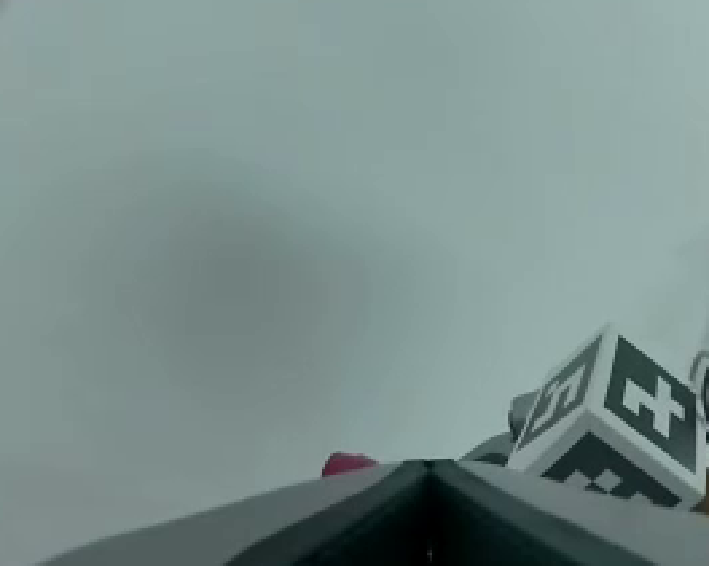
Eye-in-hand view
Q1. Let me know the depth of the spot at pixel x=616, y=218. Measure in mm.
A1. 445

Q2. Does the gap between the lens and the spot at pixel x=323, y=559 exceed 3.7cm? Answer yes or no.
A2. Yes

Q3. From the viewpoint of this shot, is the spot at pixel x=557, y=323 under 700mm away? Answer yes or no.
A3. Yes

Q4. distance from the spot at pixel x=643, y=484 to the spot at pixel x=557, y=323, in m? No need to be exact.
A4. 0.36

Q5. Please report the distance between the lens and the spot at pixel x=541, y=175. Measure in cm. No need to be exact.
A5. 42

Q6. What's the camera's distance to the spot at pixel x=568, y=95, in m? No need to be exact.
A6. 0.41

